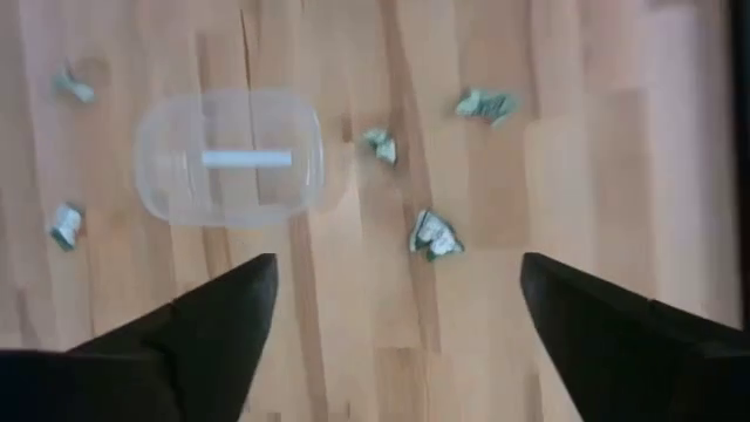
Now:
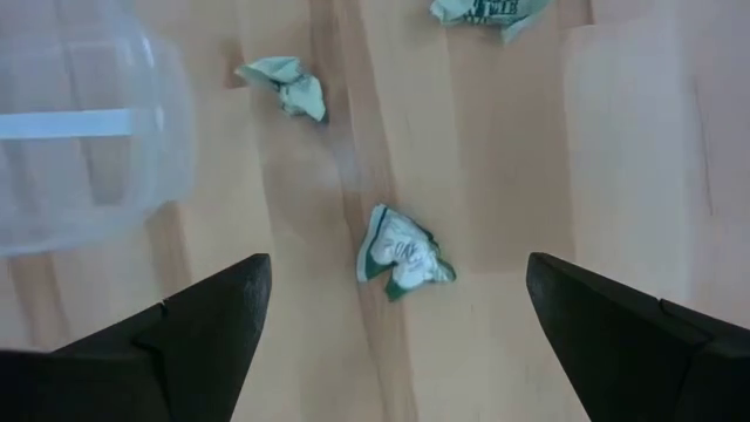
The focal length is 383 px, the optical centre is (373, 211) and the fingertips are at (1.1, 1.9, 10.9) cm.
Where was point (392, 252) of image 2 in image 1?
[430, 234]
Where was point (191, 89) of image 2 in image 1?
[322, 142]
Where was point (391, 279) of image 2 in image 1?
[429, 249]
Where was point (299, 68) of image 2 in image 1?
[385, 136]
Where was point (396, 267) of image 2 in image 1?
[432, 243]
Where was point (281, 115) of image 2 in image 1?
[372, 159]
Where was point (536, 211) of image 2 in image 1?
[510, 216]
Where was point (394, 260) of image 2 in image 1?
[431, 239]
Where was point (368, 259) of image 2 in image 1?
[416, 238]
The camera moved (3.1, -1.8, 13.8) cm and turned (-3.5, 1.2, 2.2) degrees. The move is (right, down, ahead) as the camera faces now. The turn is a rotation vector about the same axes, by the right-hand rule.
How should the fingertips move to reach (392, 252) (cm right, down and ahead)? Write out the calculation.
Same point in image 1: (430, 234)
Lens distortion: small
Without the rotation = (430, 234) rotated by (3.5, -1.2, -2.2) degrees = (422, 209)
Shift in y = 209 - 252 = -43 px
Pixels from centre = 209 - 211 = -2 px
Depth = (focal length * move down - pixels from centre * move ahead) / shift = (383 * (-1.8) - (-2) * 13.8) / (-43) = (-689.4 - (-27.6)) / (-43) = -661.8 / (-43) = 15.4 cm
Right of the camera = (x - centre x) * depth / focal length = (392 - 373) * 15.4 / 383 = 0.8 cm
Down from the camera = (y - centre y) * depth / focal length = (252 - 211) * 15.4 / 383 = 1.6 cm
From the fingertips = (right, down, depth) - fingertips = (0.8, 1.6, 15.4) - (1.1, 1.9, 10.9) = (-0.3, -0.3, 4.5) cm
Between the fingers? no
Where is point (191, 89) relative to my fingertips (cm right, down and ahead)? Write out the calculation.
Same point in image 1: (322, 142)
Lens distortion: small
Without the rotation = (322, 142) rotated by (3.5, -1.2, -2.2) degrees = (310, 120)
Shift in x = 310 - 191 = 119 px
Pixels from centre = 310 - 373 = -63 px
Depth = (focal length * move right - pixels from centre * move ahead) / shift = (383 * 3.1 - (-63) * 13.8) / 119 = (1187.3 - (-869.4)) / 119 = 2056.7 / 119 = 17.3 cm
Right of the camera = (x - centre x) * depth / focal length = (191 - 373) * 17.3 / 383 = -8.2 cm
Down from the camera = (y - centre y) * depth / focal length = (89 - 211) * 17.3 / 383 = -5.5 cm
From the fingertips = (right, down, depth) - fingertips = (-8.2, -5.5, 17.3) - (1.1, 1.9, 10.9) = (-9.3, -7.4, 6.4) cm
Between the fingers? no
